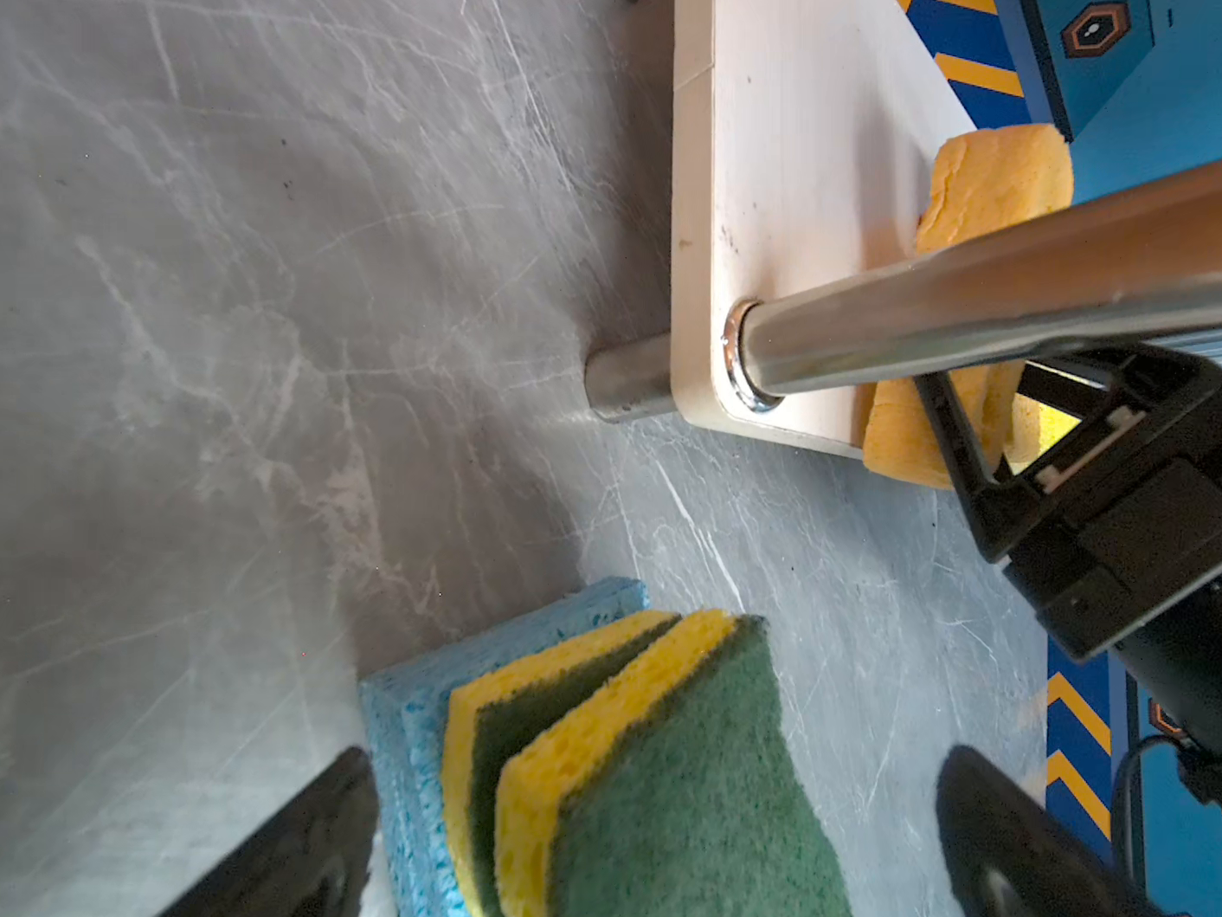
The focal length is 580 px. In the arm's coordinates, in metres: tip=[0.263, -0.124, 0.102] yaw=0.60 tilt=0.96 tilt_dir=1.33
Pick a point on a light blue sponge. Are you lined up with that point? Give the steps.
Light blue sponge: at (407, 693)
Where the gripper would land if lowered vertically: (595, 763)
Error right in the picture ≈ -0.011 m
Error up in the picture ≈ 0.005 m
Picture right, in the arm's axes = (cos(yaw), sin(yaw)) = (cos(0.60), sin(0.60)) = (0.825, 0.565)
Picture up, in the arm's axes = (-sin(yaw), cos(yaw)) = (-0.565, 0.825)
Move = error right * picture right + error up * picture up = -0.011 * (0.825, 0.565) + 0.005 * (-0.565, 0.825) = (-0.012, -0.002) m
Goal = tip + move = (0.263, -0.124) + (-0.012, -0.002) = (0.251, -0.126) m
Distance to move = sqrt((-0.012)^2 + (-0.002)^2) = 0.012 m
Lined up (within 0.02 m)? 0.012 < 0.02, so yes
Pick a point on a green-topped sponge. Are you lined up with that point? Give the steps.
Green-topped sponge: at (666, 859)
Where the gripper would land if lowered vertically: (595, 763)
Error right in the picture ≈ 0.014 m
Error up in the picture ≈ -0.018 m
Picture right, in the arm's axes = (cos(yaw), sin(yaw)) = (cos(0.60), sin(0.60)) = (0.825, 0.565)
Picture up, in the arm's axes = (-sin(yaw), cos(yaw)) = (-0.565, 0.825)
Move = error right * picture right + error up * picture up = 0.014 * (0.825, 0.565) + (-0.018) * (-0.565, 0.825) = (0.022, -0.007) m
Goal = tip + move = (0.263, -0.124) + (0.022, -0.007) = (0.285, -0.131) m
Distance to move = sqrt(0.022^2 + (-0.007)^2) = 0.023 m
Lined up (within 0.02 m)? 0.023 >= 0.02, so no
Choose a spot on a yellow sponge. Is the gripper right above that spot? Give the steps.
Yellow sponge: at (1001, 181)
Where the gripper would land if lowered vertically: (595, 763)
Error right in the picture ≈ 0.128 m
Error up in the picture ≈ 0.140 m
Picture right, in the arm's axes = (cos(yaw), sin(yaw)) = (cos(0.60), sin(0.60)) = (0.825, 0.565)
Picture up, in the arm's axes = (-sin(yaw), cos(yaw)) = (-0.565, 0.825)
Move = error right * picture right + error up * picture up = 0.128 * (0.825, 0.565) + 0.140 * (-0.565, 0.825) = (0.026, 0.188) m
Goal = tip + move = (0.263, -0.124) + (0.026, 0.188) = (0.289, 0.064) m
Distance to move = sqrt(0.026^2 + 0.188^2) = 0.190 m
Lined up (within 0.02 m)? 0.190 >= 0.02, so no
